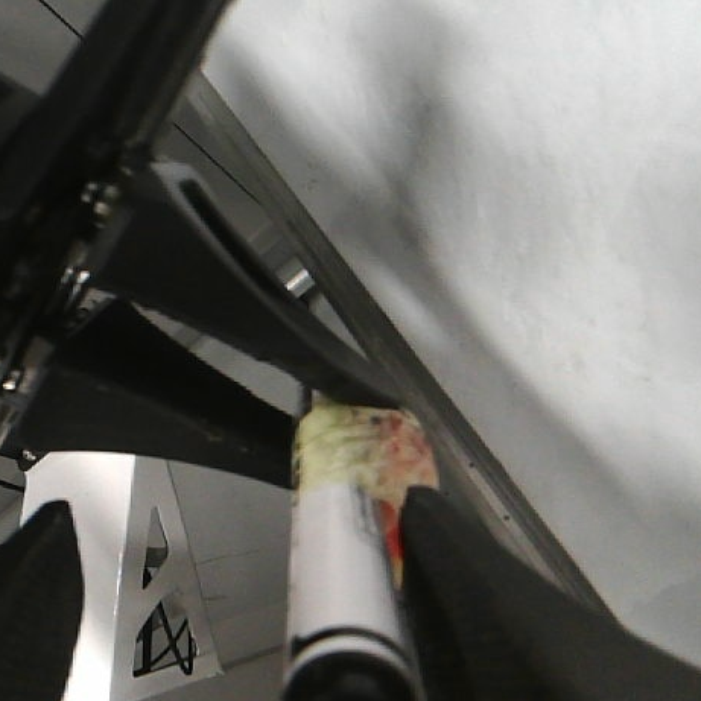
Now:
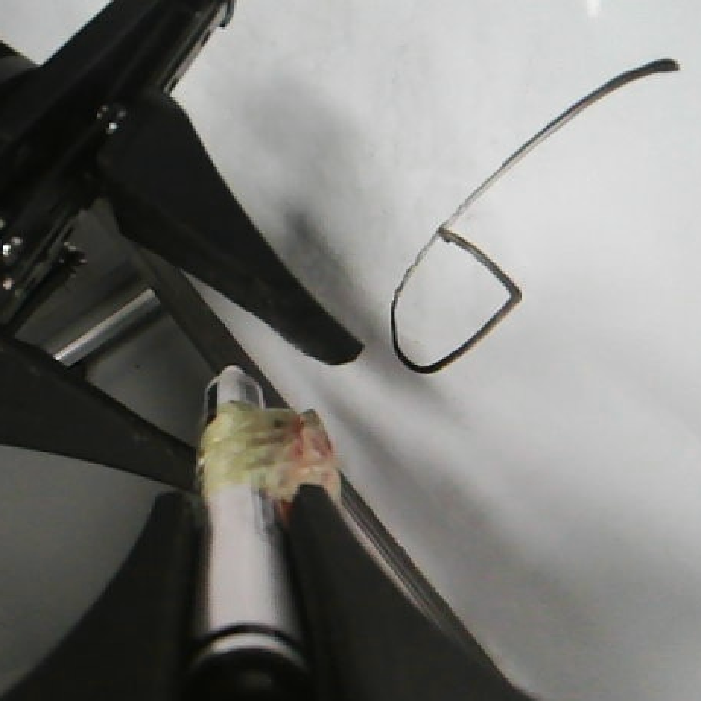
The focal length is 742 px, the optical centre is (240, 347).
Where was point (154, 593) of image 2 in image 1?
on the gripper
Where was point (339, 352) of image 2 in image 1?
moved
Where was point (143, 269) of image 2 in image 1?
[297, 248]
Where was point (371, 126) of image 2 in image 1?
[559, 53]
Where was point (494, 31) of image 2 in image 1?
out of view
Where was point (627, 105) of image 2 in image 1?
out of view
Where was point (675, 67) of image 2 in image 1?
out of view
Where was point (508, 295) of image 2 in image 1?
out of view
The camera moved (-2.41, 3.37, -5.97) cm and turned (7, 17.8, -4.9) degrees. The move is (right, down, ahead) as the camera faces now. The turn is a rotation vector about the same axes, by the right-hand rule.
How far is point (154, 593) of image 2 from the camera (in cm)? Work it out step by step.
Match in image 1: it moves with the camera, so can't triangulate
Estimated depth ≈ 8.3 cm
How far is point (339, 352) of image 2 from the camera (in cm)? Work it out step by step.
Match in image 1: it moved, so can't triangulate
Estimated depth ≈ 19.2 cm
